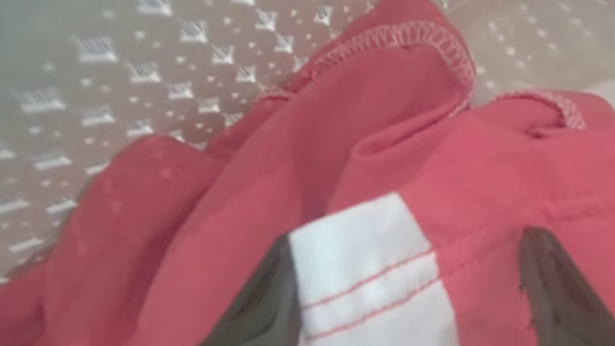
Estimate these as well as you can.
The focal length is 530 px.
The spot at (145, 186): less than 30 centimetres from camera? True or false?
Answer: True
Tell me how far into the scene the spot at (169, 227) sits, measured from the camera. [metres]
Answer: 0.131 metres or so.
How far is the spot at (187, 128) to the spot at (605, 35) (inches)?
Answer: 5.2 inches
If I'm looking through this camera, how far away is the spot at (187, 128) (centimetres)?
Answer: It's about 13.6 centimetres away.
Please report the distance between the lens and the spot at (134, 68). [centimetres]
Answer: Its depth is about 10.6 centimetres.
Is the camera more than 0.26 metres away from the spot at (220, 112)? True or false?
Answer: False
